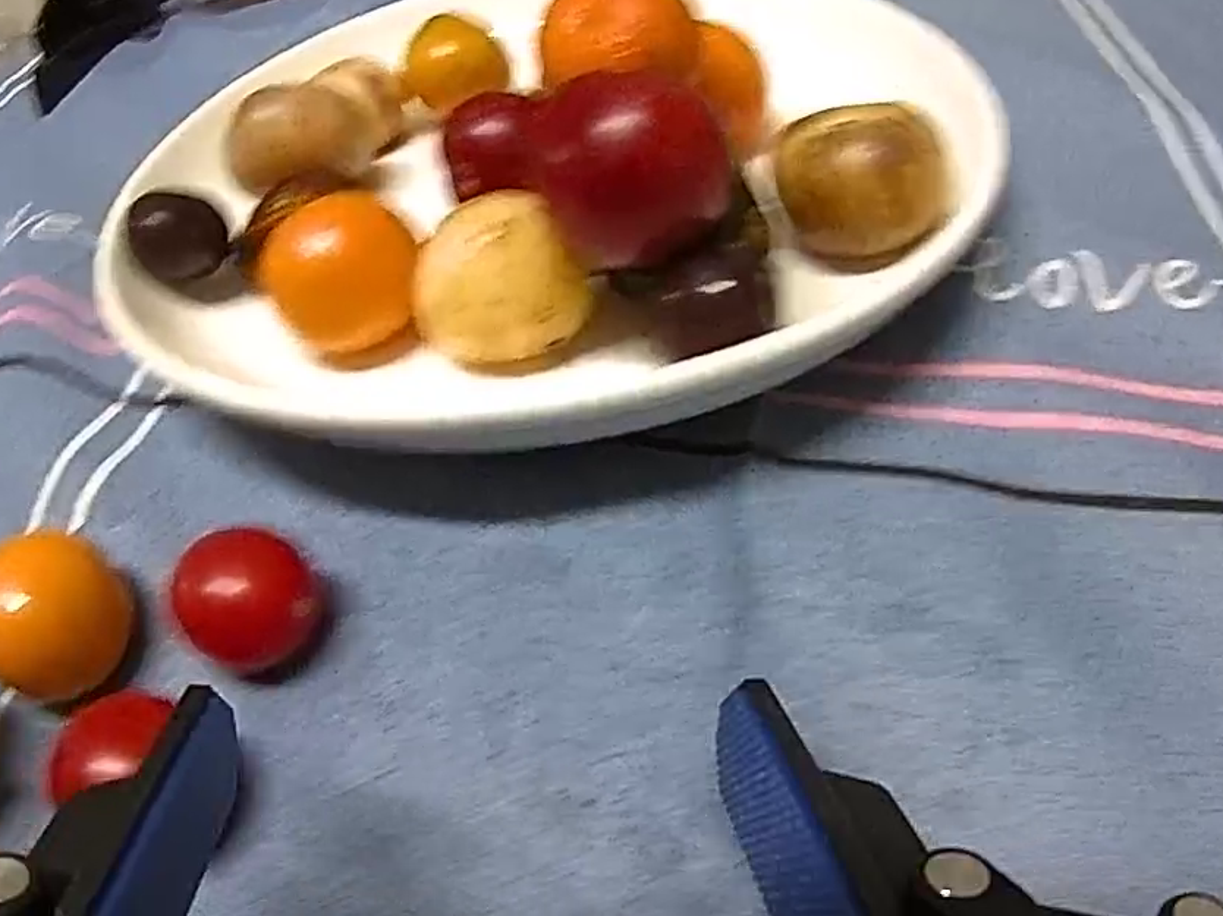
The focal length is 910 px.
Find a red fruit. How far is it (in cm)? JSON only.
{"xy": [637, 163], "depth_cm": 15.6}
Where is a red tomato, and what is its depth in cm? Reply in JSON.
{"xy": [245, 600], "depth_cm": 15.9}
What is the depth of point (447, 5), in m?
0.321
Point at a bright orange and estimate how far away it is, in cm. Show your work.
Location: (335, 268)
Endpoints: (285, 317), (407, 228)
Span in the image = sqrt((407 - 285)^2 + (317 - 228)^2) = 151 px
Physical span ≈ 3.5 cm
Distance = focal length * physical span / span in the image = 910 * 3.5 / 151 = 21.1 cm
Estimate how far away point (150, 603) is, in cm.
18.9
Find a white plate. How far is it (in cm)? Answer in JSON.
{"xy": [832, 44], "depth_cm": 25.5}
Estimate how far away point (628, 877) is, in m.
0.127
